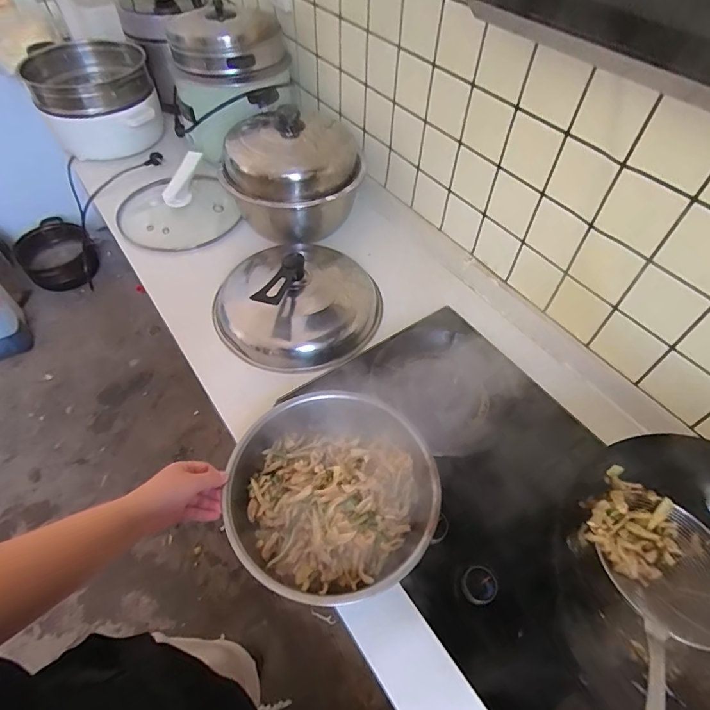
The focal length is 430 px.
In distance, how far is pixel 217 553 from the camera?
49.43 inches

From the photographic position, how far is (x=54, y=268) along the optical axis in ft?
5.513

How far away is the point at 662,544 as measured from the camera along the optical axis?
52.1 centimetres

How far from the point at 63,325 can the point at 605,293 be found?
180.9cm

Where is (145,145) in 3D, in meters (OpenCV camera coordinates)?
(-0.548, -0.550, 1.139)

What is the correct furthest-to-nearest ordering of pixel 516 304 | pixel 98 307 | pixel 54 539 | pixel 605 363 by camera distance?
pixel 98 307
pixel 516 304
pixel 605 363
pixel 54 539

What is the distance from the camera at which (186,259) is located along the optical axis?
0.968m

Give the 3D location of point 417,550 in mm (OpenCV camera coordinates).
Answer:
(77, 239, 532)

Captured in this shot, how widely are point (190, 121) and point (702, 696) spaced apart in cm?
132.7

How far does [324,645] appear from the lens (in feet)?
3.744

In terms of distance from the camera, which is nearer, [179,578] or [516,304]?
[516,304]

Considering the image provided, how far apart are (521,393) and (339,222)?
56.6cm

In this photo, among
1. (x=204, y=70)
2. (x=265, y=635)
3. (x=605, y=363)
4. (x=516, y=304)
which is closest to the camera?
(x=605, y=363)

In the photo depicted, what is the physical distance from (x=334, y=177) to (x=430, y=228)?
0.234m

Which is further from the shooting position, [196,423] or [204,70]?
[196,423]

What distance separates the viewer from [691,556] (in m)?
0.512

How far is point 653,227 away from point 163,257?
915 mm

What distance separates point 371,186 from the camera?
1.008 meters

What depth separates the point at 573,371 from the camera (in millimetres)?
803

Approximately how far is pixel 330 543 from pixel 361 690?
2.608 ft

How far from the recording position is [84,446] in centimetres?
140.9

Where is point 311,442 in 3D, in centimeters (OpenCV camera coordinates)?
(-6.6, 13.2, 65.4)

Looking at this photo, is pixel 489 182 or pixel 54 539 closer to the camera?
pixel 54 539
